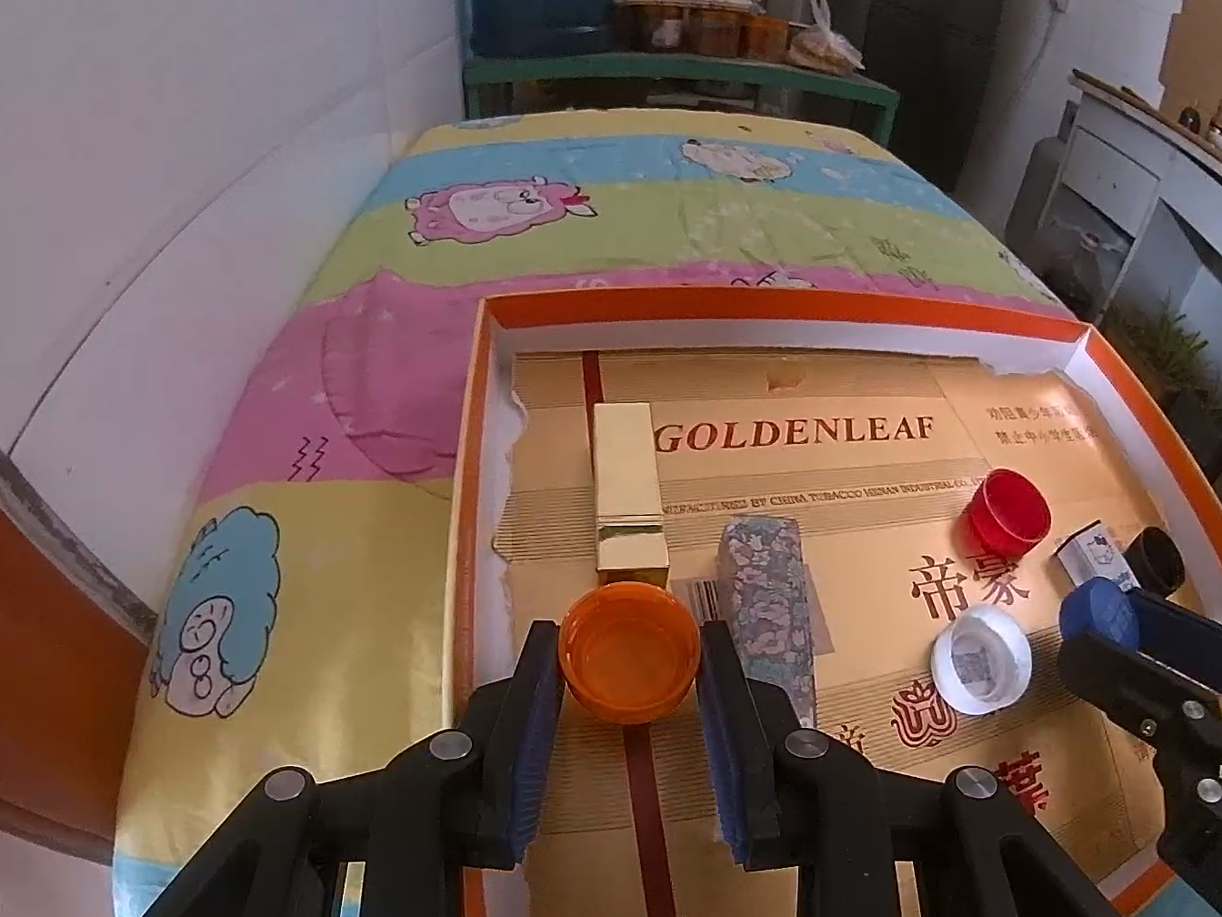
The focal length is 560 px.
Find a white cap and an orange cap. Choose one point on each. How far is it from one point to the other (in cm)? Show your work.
White cap: pixel (979, 655), depth ≈ 12.7 cm
Orange cap: pixel (626, 642), depth ≈ 12.3 cm
Difference in the image plane ≈ 9.6 cm
Depth difference = 12.7 - 12.3 = 0.4 cm
Straight-line distance = √(difference in the image plane² + depth difference²) = √(9.6² + 0.4²) = 9.6 cm
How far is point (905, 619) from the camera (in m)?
0.147
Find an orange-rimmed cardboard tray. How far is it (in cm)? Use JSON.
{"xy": [868, 413], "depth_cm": 20.0}
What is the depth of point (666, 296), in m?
0.194
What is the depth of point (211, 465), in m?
0.179
